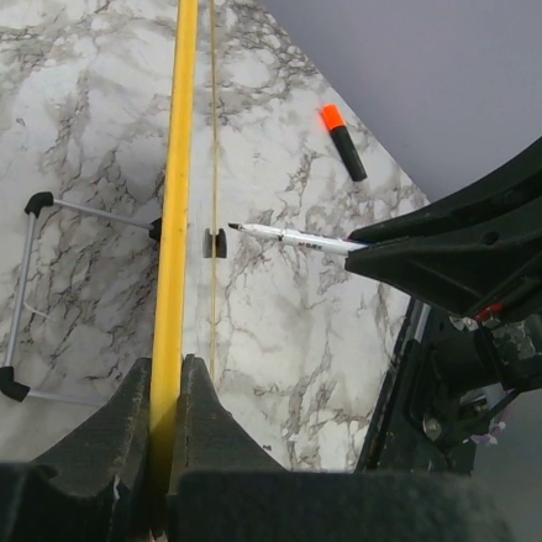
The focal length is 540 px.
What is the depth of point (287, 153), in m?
0.619
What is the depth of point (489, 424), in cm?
62.7
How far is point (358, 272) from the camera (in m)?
0.331
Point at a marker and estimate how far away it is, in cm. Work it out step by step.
Position in the image: (330, 114)
Edges: (326, 105), (360, 179)
Size in the image = √((360 − 326)² + (179 − 105)²) = 81 px
Physical size ≈ 10.8 cm
Depth = focal length × physical size / size in the image = 540 × 10.8 / 81 = 72.0 cm
